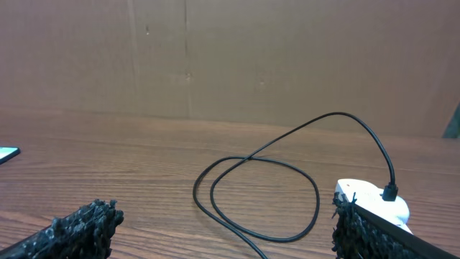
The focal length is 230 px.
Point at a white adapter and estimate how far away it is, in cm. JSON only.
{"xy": [392, 211], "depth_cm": 27.4}
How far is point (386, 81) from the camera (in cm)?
54.5
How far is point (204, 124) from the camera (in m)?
0.62
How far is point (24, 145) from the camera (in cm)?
51.0
